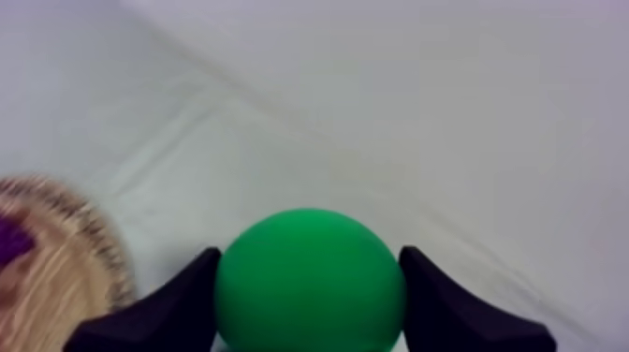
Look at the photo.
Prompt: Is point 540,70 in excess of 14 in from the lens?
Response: yes

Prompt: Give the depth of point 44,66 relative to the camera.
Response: 38.4 cm

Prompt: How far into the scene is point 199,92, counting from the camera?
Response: 44.7 cm

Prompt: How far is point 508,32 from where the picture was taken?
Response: 44.9 cm

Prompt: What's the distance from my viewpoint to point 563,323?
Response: 48.4 cm

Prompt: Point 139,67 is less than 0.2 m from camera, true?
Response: no

